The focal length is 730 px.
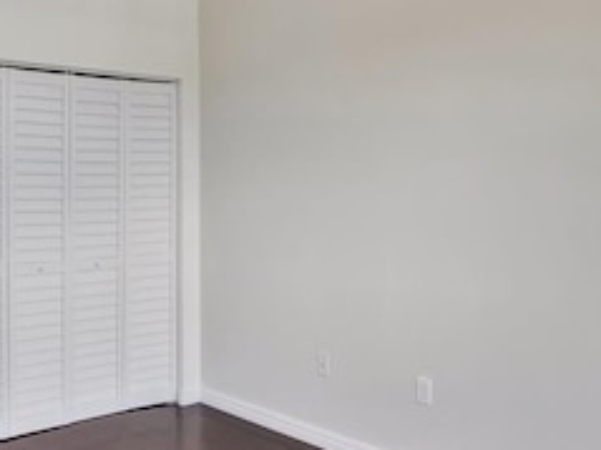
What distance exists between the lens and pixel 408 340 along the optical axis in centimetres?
350

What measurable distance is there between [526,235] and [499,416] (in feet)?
2.47

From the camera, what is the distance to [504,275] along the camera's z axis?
318 centimetres

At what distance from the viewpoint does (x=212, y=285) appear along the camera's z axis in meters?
4.45

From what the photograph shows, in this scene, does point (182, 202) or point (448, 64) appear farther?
point (182, 202)

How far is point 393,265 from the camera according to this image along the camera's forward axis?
3.53 metres

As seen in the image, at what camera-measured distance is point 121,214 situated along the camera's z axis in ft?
13.7

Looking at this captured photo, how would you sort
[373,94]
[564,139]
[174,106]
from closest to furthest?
[564,139] < [373,94] < [174,106]

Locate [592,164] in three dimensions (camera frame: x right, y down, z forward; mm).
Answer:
(1025, -225, 2947)

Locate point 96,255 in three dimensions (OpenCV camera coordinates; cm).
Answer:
(-119, 18, 405)

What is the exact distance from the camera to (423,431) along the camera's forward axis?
3460 millimetres

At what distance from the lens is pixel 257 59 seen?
410cm

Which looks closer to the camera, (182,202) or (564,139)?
(564,139)

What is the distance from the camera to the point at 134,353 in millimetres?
4261

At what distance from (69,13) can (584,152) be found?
2.56 m

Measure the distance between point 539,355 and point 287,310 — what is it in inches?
52.6

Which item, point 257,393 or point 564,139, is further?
point 257,393

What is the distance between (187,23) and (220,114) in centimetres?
61

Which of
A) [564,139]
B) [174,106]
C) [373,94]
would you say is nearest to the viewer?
[564,139]

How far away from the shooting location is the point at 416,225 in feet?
11.3

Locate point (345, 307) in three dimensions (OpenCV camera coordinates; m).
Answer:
(0.19, 0.41, 3.72)

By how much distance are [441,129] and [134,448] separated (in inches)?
84.7

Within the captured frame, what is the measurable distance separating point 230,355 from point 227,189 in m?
0.99
